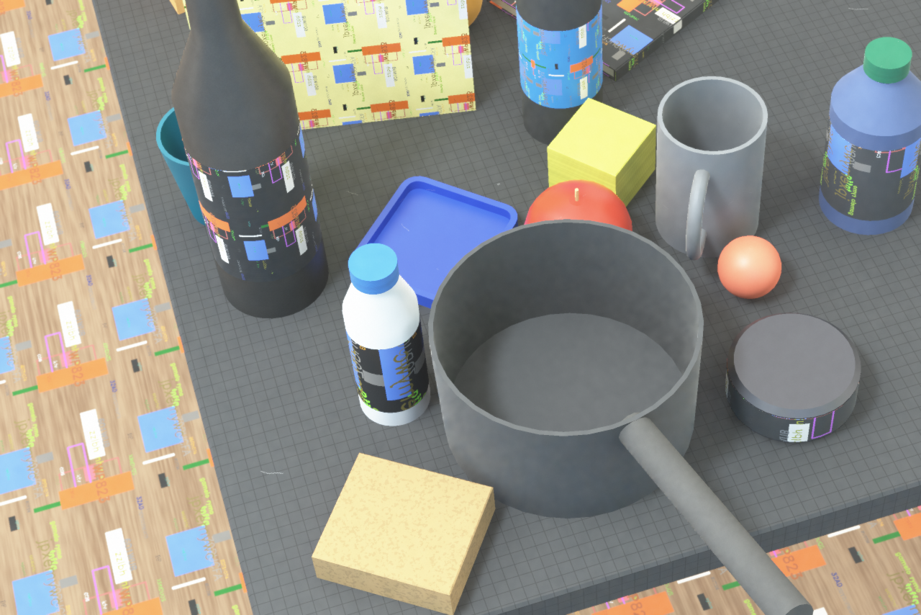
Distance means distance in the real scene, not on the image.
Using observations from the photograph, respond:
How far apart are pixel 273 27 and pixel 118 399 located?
1203mm

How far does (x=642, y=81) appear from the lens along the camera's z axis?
4.538ft

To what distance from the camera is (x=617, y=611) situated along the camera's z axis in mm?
2160

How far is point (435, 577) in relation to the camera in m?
1.095

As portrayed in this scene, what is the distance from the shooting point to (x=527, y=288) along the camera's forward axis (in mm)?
1218

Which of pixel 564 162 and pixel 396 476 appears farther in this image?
pixel 564 162

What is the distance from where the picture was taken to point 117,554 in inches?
88.88

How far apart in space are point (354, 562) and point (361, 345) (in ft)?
0.444

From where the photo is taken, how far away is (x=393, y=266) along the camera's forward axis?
3.615 ft

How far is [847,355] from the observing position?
1166 millimetres

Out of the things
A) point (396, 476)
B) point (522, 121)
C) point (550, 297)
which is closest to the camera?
point (396, 476)

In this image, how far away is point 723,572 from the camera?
2.183 metres

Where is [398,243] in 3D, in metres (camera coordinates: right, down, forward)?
(-0.044, -0.046, 1.295)

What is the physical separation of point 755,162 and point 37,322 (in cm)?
150.9

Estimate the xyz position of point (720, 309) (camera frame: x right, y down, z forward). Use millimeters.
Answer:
(178, 1, 1241)

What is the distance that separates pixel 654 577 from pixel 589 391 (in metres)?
0.137

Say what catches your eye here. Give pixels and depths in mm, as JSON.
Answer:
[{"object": "ball", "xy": [749, 267], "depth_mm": 1213}, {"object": "bottle", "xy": [873, 142], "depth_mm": 1202}]

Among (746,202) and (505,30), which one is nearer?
(746,202)
